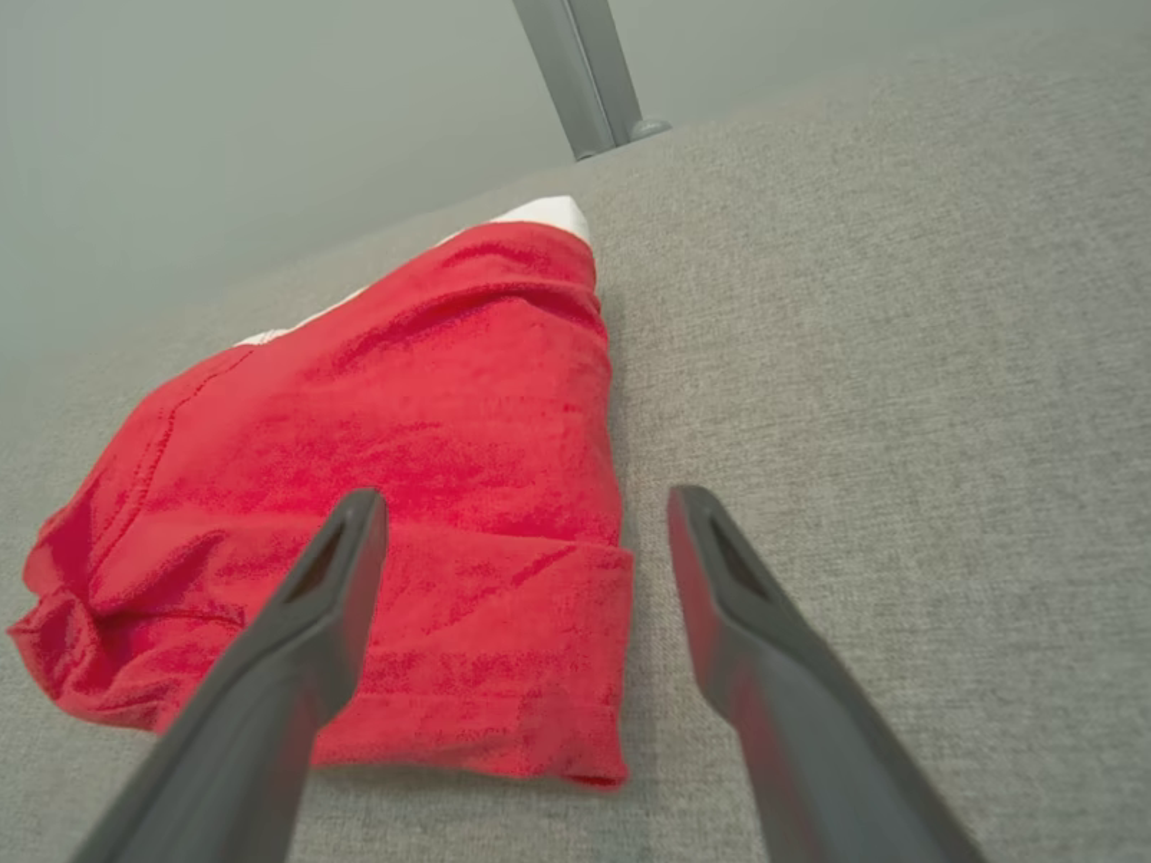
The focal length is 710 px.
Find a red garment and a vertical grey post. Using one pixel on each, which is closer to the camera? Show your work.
Red garment: pixel (426, 398), depth: about 19.2 cm
Vertical grey post: pixel (599, 68), depth: about 61.7 cm
Compare the depths: 19.2 < 61.7
Answer: red garment
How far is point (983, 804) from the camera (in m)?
0.12
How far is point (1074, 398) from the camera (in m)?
0.16
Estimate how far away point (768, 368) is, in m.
0.21
